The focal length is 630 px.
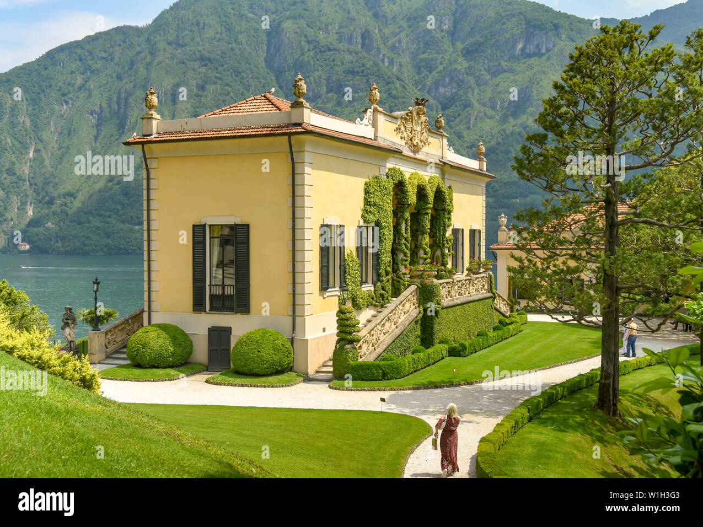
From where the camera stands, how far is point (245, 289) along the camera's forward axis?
2358cm

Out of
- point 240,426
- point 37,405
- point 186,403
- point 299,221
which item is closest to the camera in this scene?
point 37,405

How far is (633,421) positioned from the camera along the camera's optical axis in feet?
10.8

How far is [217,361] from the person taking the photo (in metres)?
24.0

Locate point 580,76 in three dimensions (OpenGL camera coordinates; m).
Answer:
(6.96, 5.67, -19.20)

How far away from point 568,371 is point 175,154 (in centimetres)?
1830

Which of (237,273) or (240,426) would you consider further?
(237,273)

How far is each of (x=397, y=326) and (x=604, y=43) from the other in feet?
42.0

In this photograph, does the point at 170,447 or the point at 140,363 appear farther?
the point at 140,363

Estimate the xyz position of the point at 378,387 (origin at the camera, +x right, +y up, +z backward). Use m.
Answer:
(0.91, -4.20, -21.35)

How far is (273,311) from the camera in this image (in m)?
23.2

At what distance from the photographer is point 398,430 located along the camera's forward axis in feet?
53.3

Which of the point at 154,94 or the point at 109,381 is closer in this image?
the point at 109,381

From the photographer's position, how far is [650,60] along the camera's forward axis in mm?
18253

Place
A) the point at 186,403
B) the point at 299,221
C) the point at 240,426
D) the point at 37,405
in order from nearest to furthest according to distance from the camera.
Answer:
the point at 37,405, the point at 240,426, the point at 186,403, the point at 299,221

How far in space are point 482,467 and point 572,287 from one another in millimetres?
8363

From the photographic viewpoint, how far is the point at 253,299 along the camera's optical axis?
23.5m

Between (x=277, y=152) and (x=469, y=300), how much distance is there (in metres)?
13.8

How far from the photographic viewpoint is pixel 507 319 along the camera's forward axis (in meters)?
37.6

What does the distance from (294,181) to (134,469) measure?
612 inches

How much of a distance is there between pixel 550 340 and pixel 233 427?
2330 centimetres

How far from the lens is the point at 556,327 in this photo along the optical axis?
1526 inches

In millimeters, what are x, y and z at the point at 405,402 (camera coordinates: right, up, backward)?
(1679, -4329, -19648)
